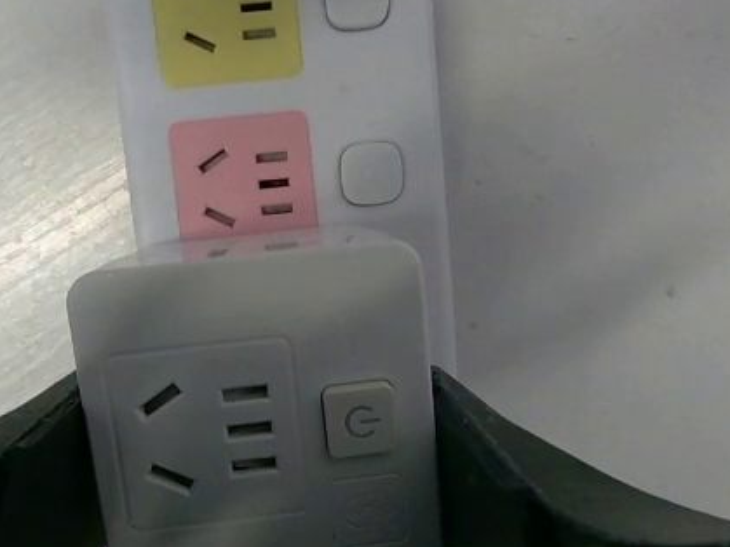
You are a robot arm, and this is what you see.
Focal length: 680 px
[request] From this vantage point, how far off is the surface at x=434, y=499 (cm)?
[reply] 11.8
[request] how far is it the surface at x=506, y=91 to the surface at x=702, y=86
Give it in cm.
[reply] 5.7
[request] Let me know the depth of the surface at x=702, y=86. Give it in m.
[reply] 0.206
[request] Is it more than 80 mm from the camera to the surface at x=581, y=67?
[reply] Yes
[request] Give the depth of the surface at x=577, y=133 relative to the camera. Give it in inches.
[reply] 8.0
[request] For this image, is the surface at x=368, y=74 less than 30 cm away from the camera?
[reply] Yes
